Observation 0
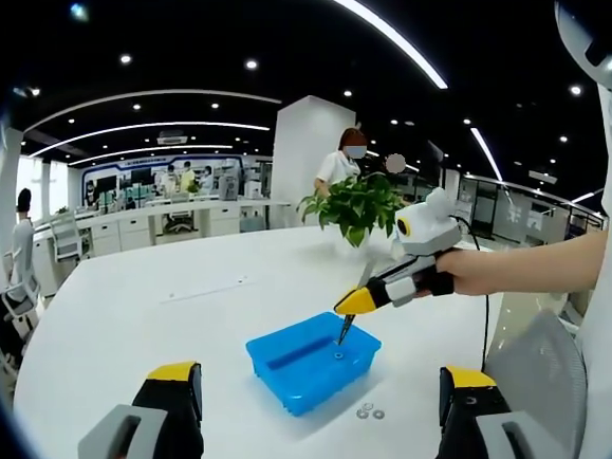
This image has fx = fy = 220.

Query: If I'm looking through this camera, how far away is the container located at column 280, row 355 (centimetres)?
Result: It's about 30.7 cm away.
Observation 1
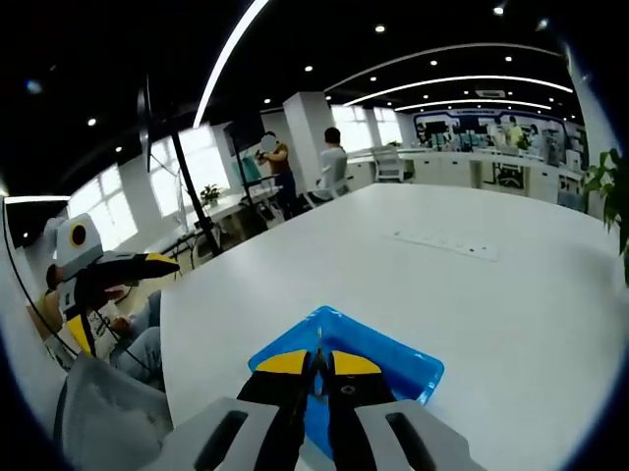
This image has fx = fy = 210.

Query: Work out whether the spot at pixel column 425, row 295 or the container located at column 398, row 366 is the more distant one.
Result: It would be the spot at pixel column 425, row 295.
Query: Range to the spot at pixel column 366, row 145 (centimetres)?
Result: The depth is 502.2 cm.
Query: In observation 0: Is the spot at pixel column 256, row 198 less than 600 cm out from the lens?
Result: Yes
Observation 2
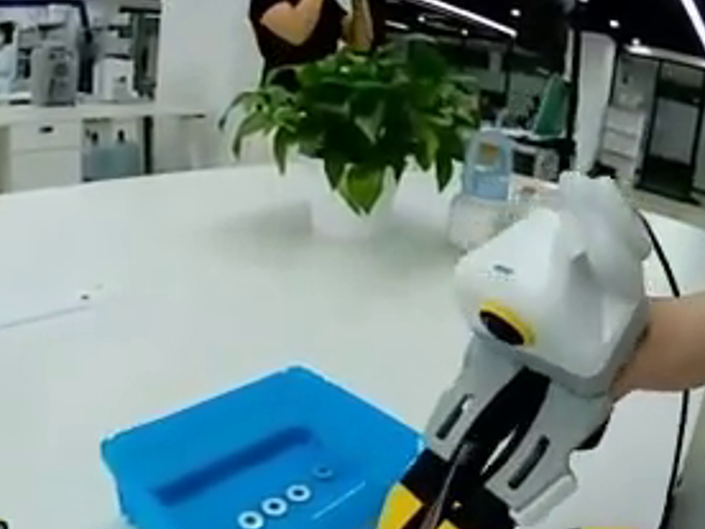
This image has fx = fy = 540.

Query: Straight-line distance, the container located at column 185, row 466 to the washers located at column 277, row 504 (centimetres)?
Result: I get 6.5 cm.
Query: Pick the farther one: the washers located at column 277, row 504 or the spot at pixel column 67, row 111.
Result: The spot at pixel column 67, row 111 is farther.
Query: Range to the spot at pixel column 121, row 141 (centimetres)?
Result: The camera is 352.7 cm from the spot at pixel column 121, row 141.
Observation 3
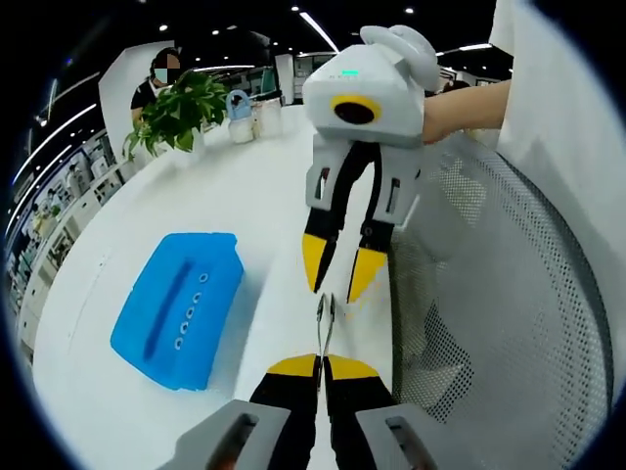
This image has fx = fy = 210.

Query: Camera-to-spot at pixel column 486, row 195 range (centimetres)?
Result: Estimated at 16.3 cm.
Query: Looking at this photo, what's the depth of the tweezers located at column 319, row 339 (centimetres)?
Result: 18.0 cm, roughly.
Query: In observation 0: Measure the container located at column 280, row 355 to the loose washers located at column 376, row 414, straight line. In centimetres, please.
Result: I get 17.2 cm.
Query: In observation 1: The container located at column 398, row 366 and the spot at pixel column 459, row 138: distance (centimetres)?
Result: I'd say 515.0 cm.
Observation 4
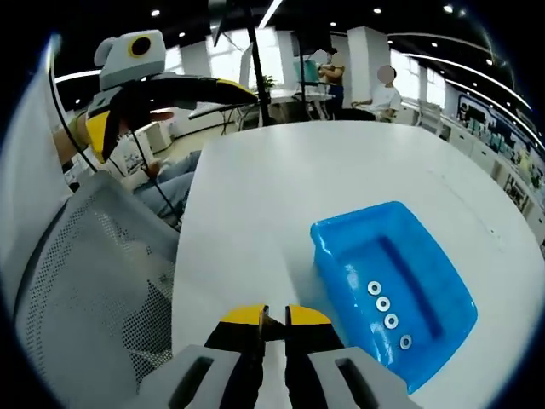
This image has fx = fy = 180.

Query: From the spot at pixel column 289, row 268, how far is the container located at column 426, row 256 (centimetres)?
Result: Looks like 15.2 cm.
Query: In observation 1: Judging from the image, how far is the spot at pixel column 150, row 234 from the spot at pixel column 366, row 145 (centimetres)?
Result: roughly 557.3 cm
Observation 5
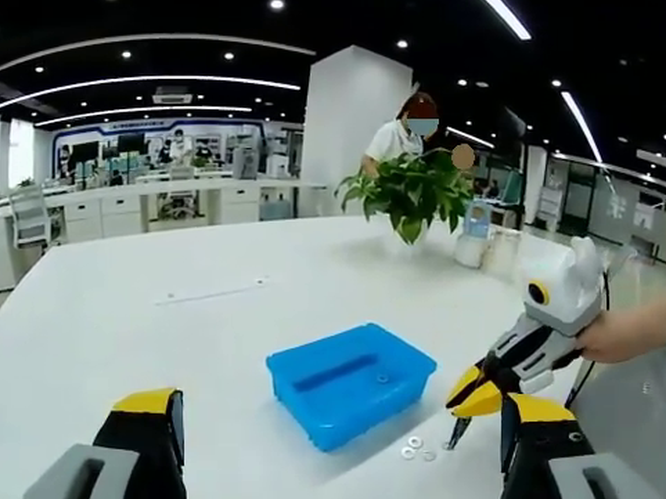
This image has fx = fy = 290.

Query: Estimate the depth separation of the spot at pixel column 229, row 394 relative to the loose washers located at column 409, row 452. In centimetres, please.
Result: It's 6.5 cm farther away.
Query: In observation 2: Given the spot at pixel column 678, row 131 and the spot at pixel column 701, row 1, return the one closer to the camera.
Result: The closer one is the spot at pixel column 701, row 1.
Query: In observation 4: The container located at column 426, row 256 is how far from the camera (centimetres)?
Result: Around 13.6 cm.
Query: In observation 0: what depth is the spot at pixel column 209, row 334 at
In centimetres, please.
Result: Around 35.4 cm.
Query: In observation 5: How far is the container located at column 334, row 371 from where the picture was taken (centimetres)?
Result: Estimated at 35.8 cm.
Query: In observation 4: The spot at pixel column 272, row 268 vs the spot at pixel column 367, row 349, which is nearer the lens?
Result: the spot at pixel column 367, row 349
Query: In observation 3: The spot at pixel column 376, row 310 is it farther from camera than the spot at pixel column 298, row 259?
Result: No
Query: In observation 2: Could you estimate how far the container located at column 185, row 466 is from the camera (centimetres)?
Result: Roughly 32.2 cm.
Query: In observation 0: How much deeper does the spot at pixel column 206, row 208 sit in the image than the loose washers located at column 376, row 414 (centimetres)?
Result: by 227.9 cm
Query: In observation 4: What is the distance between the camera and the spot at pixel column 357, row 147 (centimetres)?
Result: It's roughly 41.5 cm from the lens.
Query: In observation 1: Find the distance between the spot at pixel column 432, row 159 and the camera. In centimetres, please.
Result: Looks like 200.2 cm.
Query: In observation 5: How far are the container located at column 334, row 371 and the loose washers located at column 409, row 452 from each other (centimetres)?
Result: Estimated: 14.9 cm.
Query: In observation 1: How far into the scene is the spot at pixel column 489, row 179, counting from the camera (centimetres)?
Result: About 276.6 cm.
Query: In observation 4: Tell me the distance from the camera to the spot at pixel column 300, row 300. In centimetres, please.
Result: Maybe 16.2 cm.
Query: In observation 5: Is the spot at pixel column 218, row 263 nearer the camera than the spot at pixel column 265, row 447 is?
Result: No
